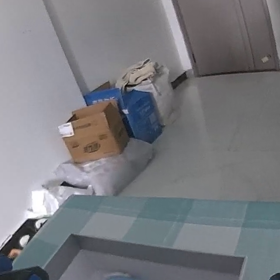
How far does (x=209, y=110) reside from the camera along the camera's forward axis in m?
1.74

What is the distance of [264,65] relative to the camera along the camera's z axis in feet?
7.29

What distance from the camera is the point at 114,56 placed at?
176.7 centimetres

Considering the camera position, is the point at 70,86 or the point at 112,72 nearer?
the point at 70,86

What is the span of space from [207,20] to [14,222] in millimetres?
2244

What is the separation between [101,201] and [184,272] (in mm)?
227

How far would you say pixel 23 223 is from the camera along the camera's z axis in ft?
3.66

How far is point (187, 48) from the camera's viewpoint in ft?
8.25

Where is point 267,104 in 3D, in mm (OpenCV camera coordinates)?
(805, -262, 1583)

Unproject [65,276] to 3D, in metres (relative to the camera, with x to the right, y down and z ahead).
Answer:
(-0.080, 0.137, 0.243)

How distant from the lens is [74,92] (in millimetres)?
1433

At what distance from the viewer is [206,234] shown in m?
0.28

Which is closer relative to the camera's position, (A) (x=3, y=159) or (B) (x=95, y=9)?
(A) (x=3, y=159)

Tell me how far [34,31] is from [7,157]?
64.0 cm

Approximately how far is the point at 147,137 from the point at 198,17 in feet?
4.91

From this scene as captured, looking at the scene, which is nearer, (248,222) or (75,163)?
(248,222)

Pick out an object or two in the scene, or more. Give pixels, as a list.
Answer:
- grey open box (163, 247)

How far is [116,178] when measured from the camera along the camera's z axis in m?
1.18
